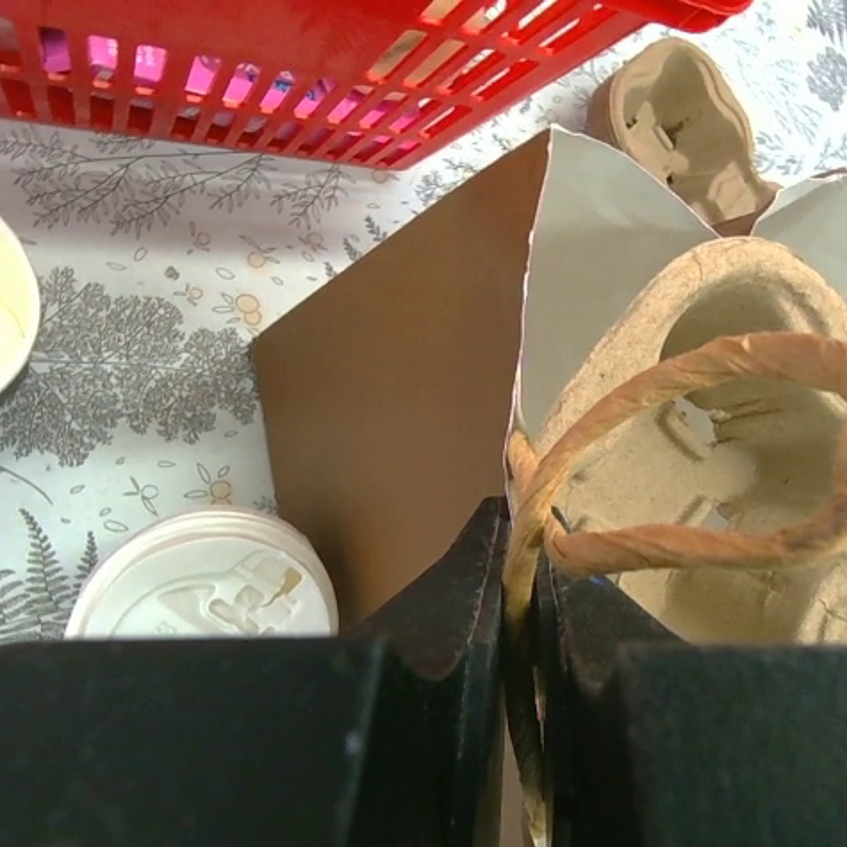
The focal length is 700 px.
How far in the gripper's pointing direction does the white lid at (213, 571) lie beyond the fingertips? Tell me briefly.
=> Looks like 3.3 centimeters.
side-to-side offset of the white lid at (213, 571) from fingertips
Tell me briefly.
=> Approximately 10.7 centimeters to the left.
